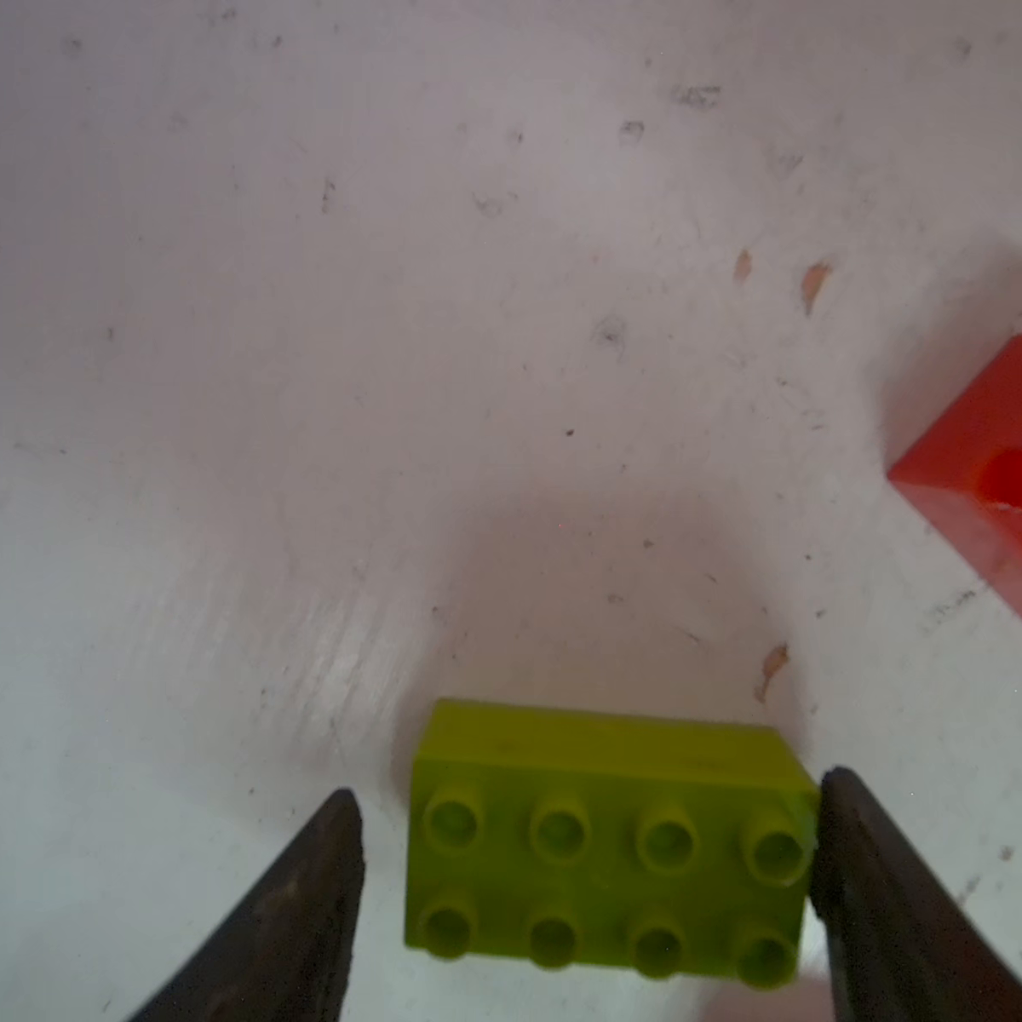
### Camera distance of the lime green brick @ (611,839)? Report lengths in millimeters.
86 millimeters

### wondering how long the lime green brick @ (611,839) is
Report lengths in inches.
2.3 inches

